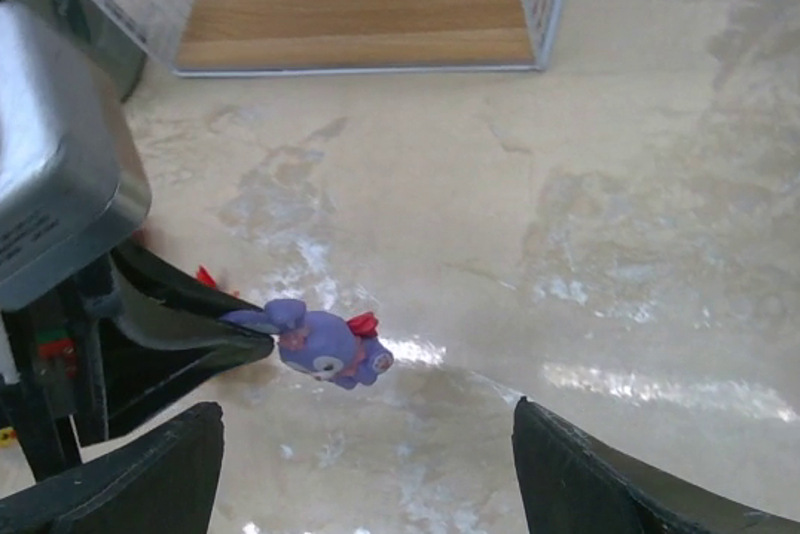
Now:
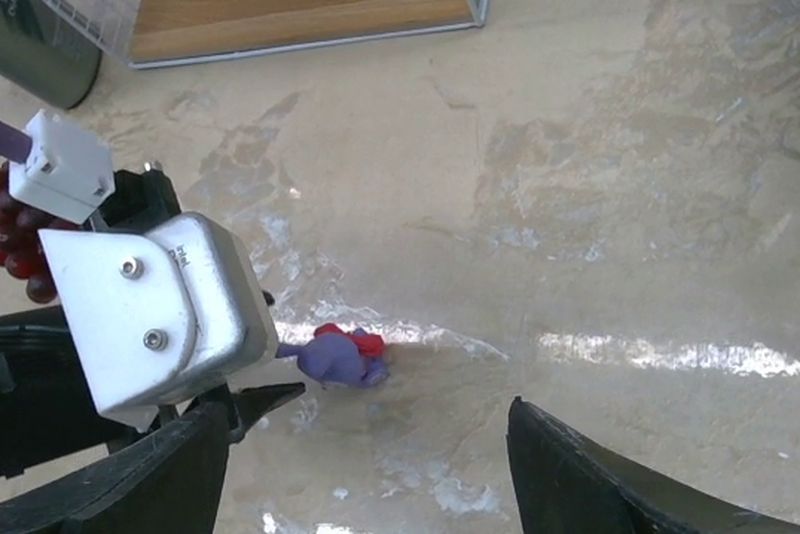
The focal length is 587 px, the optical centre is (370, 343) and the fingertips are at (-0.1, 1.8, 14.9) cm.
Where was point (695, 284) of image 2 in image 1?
[748, 357]
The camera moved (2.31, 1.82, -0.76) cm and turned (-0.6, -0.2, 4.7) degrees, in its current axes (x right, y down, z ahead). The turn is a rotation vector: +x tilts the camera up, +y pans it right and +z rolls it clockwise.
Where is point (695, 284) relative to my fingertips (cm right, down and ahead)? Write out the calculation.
Match in image 1: (748, 357)
Lens distortion: small
Without the rotation = (748, 357) rotated by (0.6, 0.2, -4.7) degrees = (751, 320)
Shift in x = 751 - 695 = 56 px
Pixels from centre = 751 - 370 = 381 px
Depth = (focal length * move right - pixels from centre * move ahead) / shift = (587 * 2.31 - 381 * (-0.76)) / 56 = (1355.97 - (-289.56)) / 56 = 1645.53 / 56 = 29.4 cm
Right of the camera ~ 16.4 cm
Down from the camera ~ -3.0 cm
Offset = (right, down, depth) - fingertips = (16.4, -3.0, 29.4) - (-0.1, 1.8, 14.9) = (16.5, -4.8, 14.5) cm
Between the fingers? no
